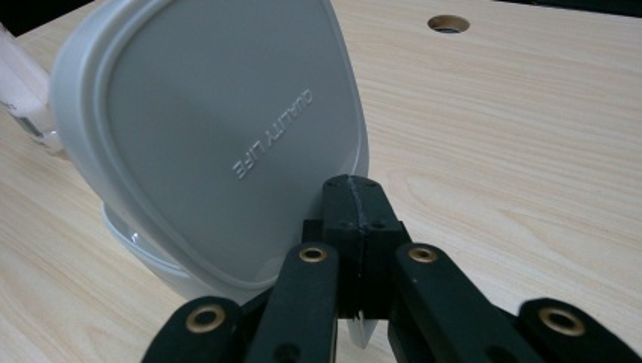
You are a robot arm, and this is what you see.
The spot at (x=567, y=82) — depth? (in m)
about 0.314m

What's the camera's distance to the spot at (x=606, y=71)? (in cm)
about 32.0cm

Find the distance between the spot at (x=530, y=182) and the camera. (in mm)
about 243mm

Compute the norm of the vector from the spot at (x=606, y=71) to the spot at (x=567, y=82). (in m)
about 0.044m

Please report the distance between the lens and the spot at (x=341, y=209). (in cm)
about 8.9cm

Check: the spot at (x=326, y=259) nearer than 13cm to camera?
yes

